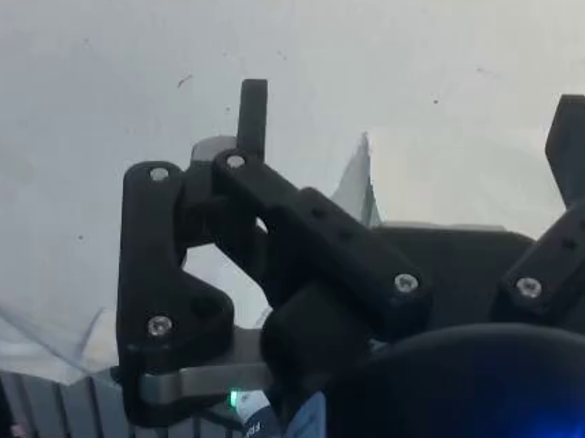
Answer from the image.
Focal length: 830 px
between the spot at (x=64, y=334) and the spot at (x=81, y=67) which is further from camera the spot at (x=64, y=334)
What's the depth to the spot at (x=372, y=98)? 25.7 inches
Distance of the spot at (x=74, y=340) from the lens? 35.4 inches
Can you tell how far the spot at (x=152, y=137) is from the camera? 27.3 inches
Q: distance between the spot at (x=74, y=340) and the spot at (x=29, y=19)? 15.6 inches
What's the distance from my viewpoint to the spot at (x=181, y=88)? 25.8 inches
